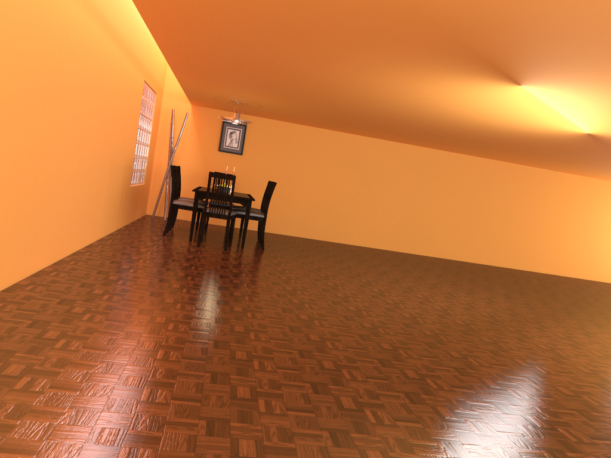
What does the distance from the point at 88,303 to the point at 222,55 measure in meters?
2.21

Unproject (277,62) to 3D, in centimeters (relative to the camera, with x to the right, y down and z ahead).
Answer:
(-22, -128, 406)

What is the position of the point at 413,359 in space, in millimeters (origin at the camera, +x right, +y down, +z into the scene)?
(578, 703, 2840)

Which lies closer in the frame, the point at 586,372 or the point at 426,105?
the point at 586,372

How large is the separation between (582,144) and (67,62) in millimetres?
4910

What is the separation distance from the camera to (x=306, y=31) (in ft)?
10.2

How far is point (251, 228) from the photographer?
8153 mm

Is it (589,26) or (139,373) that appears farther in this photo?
(589,26)

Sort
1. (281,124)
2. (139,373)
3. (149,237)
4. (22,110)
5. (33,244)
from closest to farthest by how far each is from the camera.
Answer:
(139,373)
(22,110)
(33,244)
(149,237)
(281,124)

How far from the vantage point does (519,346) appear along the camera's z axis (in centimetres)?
352

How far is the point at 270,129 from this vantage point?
8.04 metres

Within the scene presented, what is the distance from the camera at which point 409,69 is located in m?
3.59

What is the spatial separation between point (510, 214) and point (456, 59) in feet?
20.2

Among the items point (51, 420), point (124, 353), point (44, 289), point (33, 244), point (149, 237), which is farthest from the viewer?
point (149, 237)

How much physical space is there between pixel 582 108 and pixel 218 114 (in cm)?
528

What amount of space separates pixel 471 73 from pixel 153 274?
2619 mm

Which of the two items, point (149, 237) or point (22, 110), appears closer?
point (22, 110)

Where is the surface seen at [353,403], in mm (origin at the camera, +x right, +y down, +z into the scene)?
(193, 701, 2125)

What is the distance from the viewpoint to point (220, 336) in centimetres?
271

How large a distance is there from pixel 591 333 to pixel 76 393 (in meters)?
4.10

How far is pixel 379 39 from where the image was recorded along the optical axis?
3.02 meters

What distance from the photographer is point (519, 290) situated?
633 cm

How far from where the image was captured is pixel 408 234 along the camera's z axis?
28.0 ft
